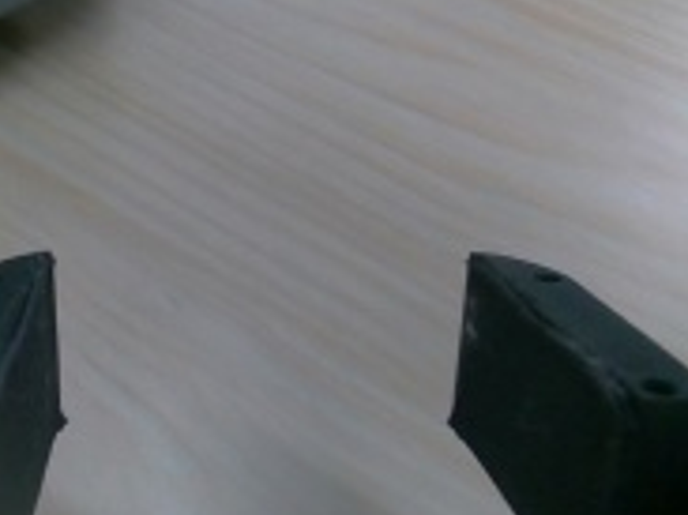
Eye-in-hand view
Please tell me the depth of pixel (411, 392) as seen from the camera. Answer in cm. 15.6 cm
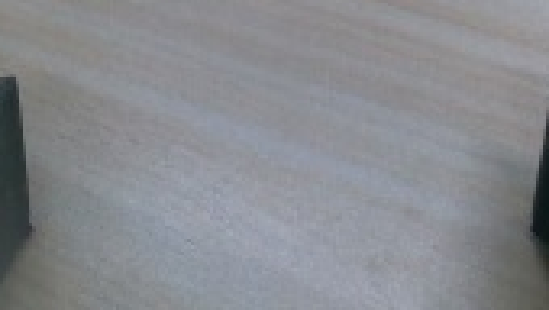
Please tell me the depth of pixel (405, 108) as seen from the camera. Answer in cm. 12.0 cm
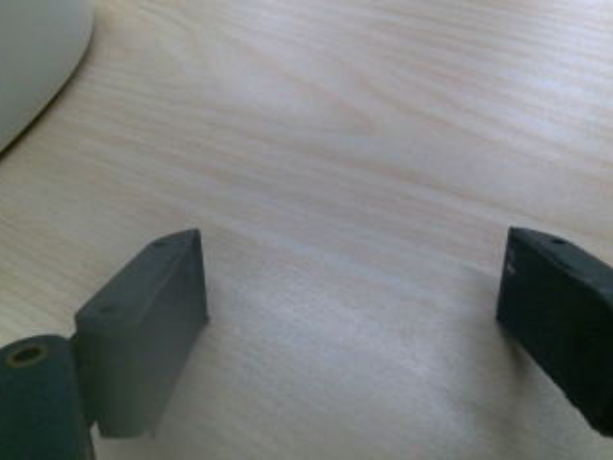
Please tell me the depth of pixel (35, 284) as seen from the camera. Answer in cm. 11.7 cm
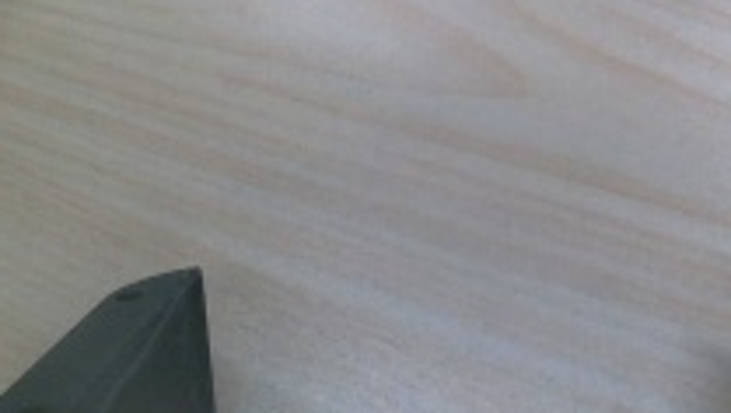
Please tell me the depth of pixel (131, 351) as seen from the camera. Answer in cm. 7.4 cm
